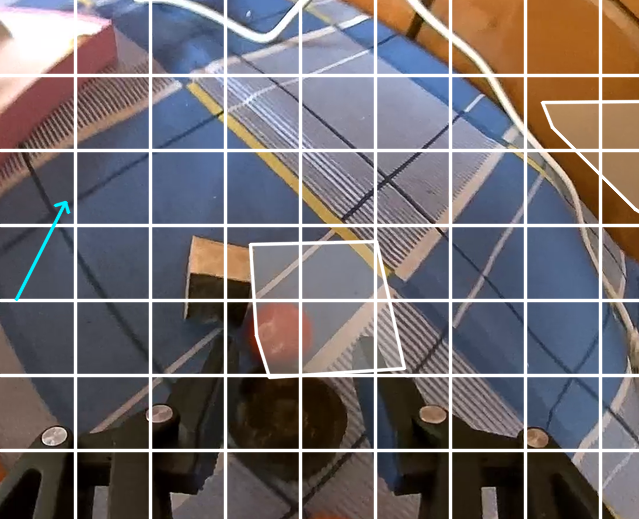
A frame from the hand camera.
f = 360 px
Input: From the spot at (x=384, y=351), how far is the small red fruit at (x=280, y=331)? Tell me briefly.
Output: 5.5 cm
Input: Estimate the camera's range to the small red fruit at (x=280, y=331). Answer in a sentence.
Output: It's about 13.0 cm away.
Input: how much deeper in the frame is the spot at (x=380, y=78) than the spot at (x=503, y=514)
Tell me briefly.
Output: Around 19.2 cm deeper.
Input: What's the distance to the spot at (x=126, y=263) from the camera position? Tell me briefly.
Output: Approximately 14.3 cm.
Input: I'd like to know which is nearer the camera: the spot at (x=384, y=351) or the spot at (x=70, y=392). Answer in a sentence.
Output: The spot at (x=70, y=392) is the nearer one.
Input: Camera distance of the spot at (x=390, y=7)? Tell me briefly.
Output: 29.4 cm from the camera.
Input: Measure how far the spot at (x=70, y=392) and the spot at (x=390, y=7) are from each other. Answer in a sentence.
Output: My estimate is 39.8 cm.
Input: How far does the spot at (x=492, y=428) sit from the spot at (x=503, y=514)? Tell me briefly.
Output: About 11.5 cm apart.
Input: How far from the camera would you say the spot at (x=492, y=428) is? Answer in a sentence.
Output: That's 15.5 cm.
